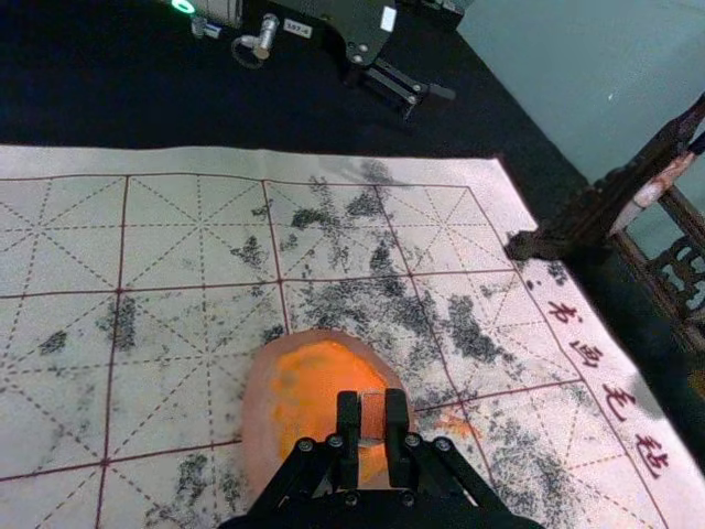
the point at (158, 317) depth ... 26 centimetres
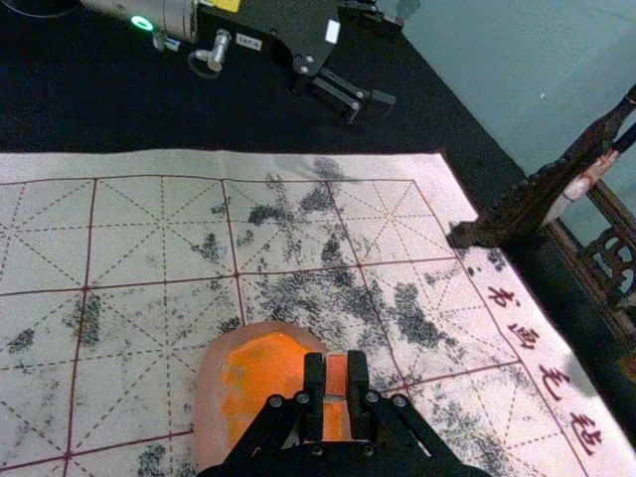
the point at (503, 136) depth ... 49 centimetres
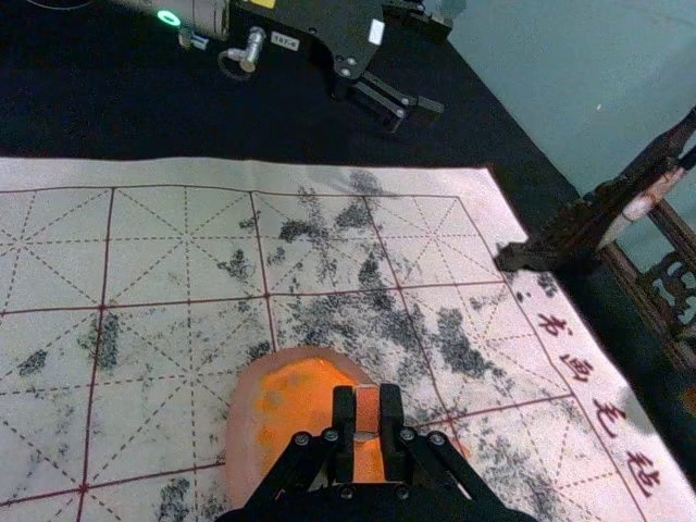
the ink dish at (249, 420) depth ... 22 centimetres
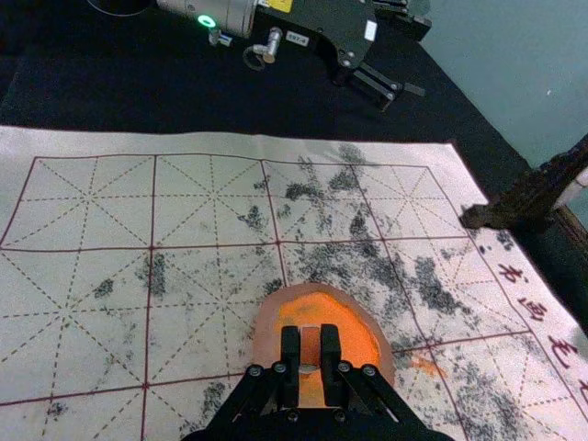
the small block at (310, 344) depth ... 16 centimetres
